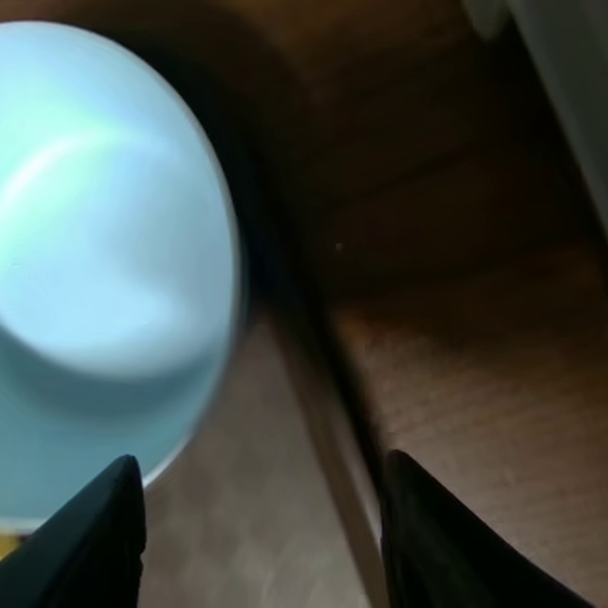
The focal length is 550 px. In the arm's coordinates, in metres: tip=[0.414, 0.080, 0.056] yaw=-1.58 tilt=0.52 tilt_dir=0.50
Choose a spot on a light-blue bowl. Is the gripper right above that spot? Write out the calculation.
Light-blue bowl: pixel (22, 276)
Going straight down, the gripper lands at: (313, 427)
Error right in the image ≈ -0.095 m
Error up in the image ≈ 0.045 m
Image right, in the arm's axes = (cos(yaw), sin(yaw)) = (cos(-1.58), sin(-1.58)) = (-0.009, -1.000)
Image up, in the arm's axes = (-sin(yaw), cos(yaw)) = (1.000, -0.009)
Move = error right · image right + error up · image up = -0.095 · (-0.009, -1.000) + 0.045 · (1.000, -0.009) = (0.046, 0.095) m
New position = tip + move = (0.414, 0.080) + (0.046, 0.095) = (0.460, 0.175) m
Length of the move = √(0.046² + 0.095²) = 0.106 m
Lined up (within 0.02 m)? 0.106 ≥ 0.02, so no
